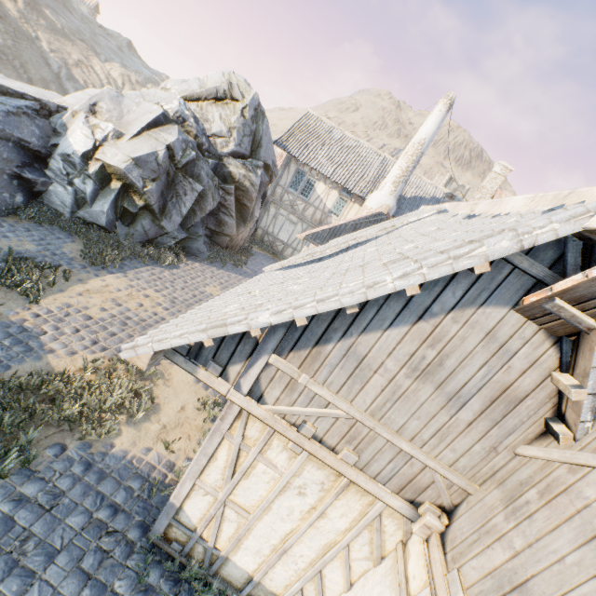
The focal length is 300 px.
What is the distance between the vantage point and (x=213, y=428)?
3410mm

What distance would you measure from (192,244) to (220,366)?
440 inches

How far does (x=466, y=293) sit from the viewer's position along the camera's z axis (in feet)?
7.52

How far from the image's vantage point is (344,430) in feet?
9.37

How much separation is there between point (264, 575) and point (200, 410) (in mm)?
3277

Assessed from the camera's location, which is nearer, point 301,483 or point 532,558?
point 532,558

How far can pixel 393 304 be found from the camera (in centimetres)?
244

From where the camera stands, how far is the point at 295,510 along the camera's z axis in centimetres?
351

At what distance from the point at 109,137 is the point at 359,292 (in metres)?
12.2

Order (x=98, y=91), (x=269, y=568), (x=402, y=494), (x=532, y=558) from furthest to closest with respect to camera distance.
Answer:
(x=98, y=91) → (x=269, y=568) → (x=402, y=494) → (x=532, y=558)

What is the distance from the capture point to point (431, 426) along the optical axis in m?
2.64

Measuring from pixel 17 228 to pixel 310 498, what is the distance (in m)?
10.4

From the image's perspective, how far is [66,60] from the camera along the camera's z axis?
133 feet

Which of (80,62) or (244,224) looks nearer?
(244,224)

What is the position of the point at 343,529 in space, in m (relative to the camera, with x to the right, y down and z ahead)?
(0.52, 2.66, 3.43)

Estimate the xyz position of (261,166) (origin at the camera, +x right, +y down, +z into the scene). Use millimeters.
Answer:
(-1799, -6446, 14578)

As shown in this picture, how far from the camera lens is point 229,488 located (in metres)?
3.60

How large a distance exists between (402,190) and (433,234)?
14.8 m

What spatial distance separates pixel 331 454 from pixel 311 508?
1.07 meters

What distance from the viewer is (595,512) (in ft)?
6.01

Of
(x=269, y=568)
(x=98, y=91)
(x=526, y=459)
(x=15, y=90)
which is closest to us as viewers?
(x=526, y=459)

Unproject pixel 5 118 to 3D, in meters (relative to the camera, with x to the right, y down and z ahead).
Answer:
(-8.10, -4.96, 8.24)

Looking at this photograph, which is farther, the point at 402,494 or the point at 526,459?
the point at 402,494
